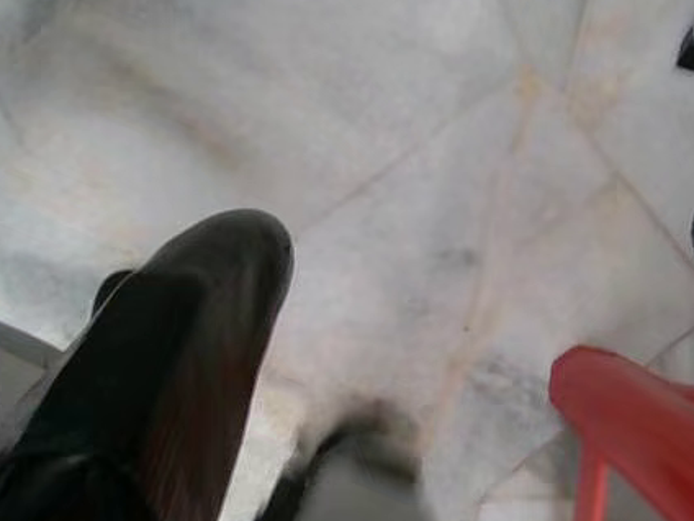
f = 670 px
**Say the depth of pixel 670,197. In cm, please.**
64.0 cm.

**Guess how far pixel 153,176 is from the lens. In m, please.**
0.672 m.

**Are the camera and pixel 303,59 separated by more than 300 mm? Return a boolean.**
True

